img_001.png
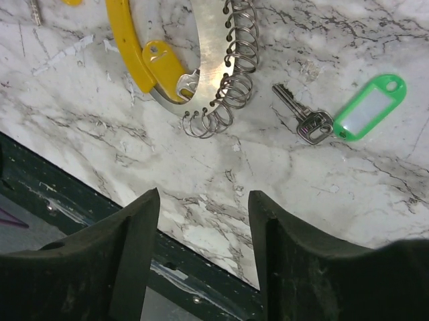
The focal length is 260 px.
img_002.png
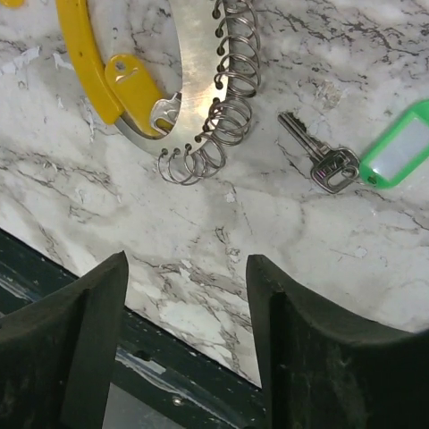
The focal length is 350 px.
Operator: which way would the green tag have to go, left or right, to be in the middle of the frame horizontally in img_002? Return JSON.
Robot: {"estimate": "left"}
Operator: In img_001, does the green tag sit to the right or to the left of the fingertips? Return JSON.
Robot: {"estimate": "right"}
